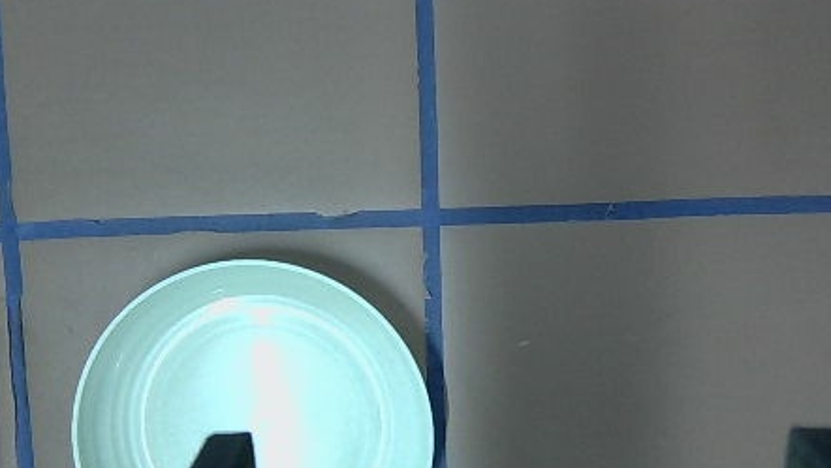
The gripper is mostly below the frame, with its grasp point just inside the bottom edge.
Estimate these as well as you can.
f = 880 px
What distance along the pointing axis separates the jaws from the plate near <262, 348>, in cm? 31.6 cm forward.
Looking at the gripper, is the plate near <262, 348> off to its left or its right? I'm going with left.
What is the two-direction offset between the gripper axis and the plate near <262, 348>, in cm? Go 12.6 cm left and 8.7 cm down.
